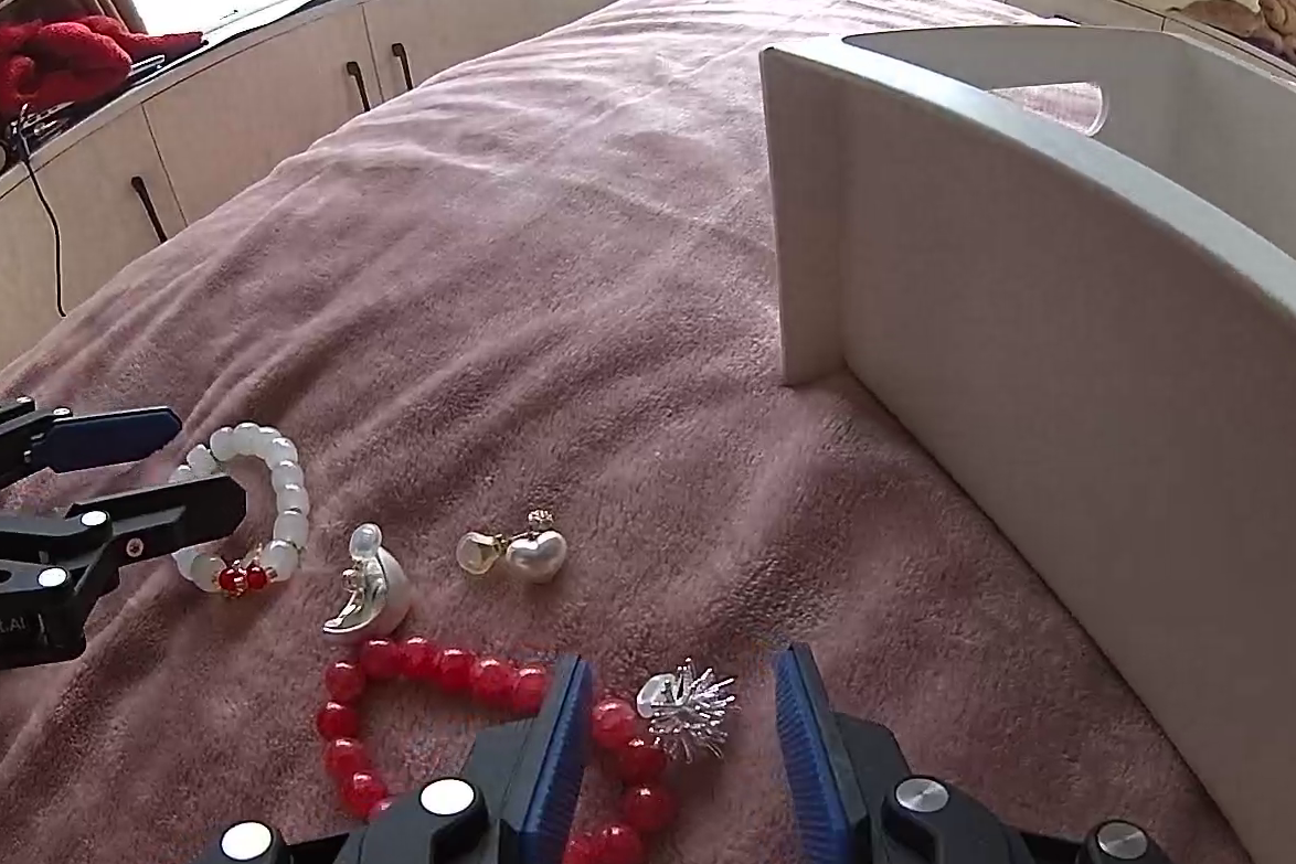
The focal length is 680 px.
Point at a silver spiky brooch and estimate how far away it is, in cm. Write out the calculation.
Location: (690, 706)
Endpoints: (638, 692), (729, 728)
Size in pixels = sqrt((729 - 638)^2 + (728 - 692)^2) = 98 px
True size ≈ 1.9 cm
Depth = focal length * true size / size in pixels = 680 * 1.9 / 98 = 13.2 cm
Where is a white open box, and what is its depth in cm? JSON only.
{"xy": [1185, 379], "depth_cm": 7.5}
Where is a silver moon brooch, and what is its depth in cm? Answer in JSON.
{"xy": [371, 599], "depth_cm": 14.7}
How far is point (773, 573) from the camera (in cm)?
14.7
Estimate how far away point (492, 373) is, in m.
0.189
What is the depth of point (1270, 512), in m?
0.069
